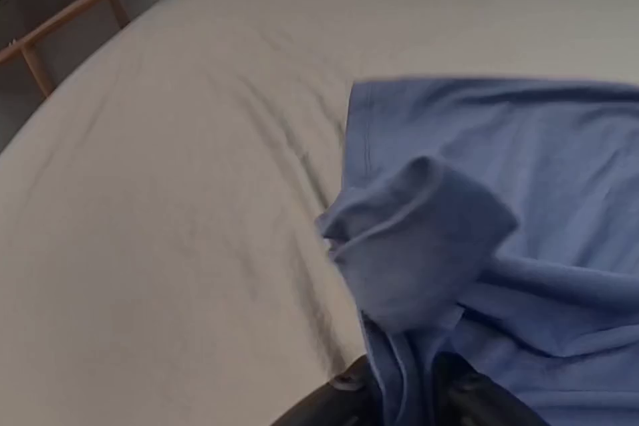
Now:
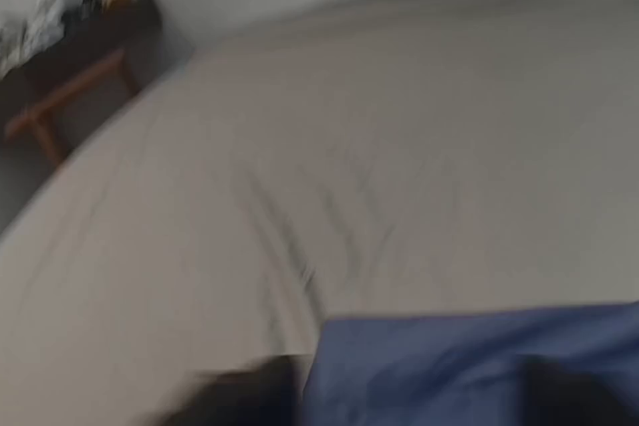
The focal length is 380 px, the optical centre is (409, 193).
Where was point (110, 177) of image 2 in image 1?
[110, 91]
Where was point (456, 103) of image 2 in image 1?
[435, 28]
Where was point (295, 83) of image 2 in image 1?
[288, 8]
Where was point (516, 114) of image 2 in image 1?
[487, 39]
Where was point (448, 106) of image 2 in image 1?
[428, 30]
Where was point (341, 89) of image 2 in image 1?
[332, 14]
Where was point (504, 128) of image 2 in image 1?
[475, 49]
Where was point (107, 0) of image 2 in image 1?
out of view
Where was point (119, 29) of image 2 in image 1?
out of view
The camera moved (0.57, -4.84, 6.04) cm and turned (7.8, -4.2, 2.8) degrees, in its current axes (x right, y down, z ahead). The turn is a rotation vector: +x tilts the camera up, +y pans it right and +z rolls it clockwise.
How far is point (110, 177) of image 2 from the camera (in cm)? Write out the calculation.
Match in image 1: (110, 91)
Lens distortion: too large to triangulate
Depth by eye ≈ 46.2 cm
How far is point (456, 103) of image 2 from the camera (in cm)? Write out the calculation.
Match in image 1: (435, 28)
Lens distortion: too large to triangulate
Depth by eye ≈ 42.7 cm
